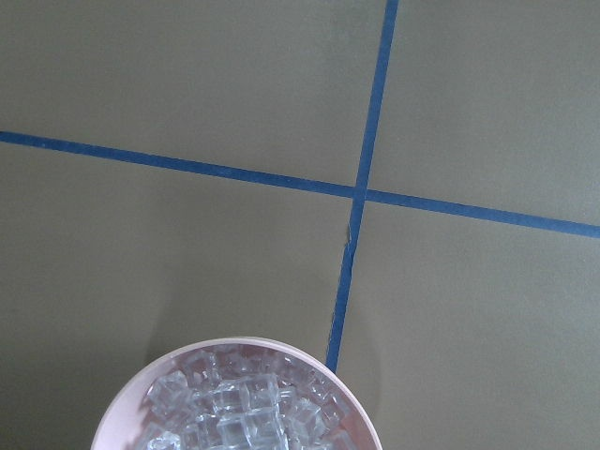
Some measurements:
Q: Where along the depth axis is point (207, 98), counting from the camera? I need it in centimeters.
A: 39.2 centimeters.
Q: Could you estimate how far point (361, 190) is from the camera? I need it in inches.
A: 15.2 inches.
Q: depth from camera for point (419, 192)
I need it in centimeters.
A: 38.3 centimeters.
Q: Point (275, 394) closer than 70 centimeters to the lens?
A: Yes.
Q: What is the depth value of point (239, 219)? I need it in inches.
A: 15.3 inches.
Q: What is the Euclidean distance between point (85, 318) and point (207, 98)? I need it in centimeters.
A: 22.8 centimeters.
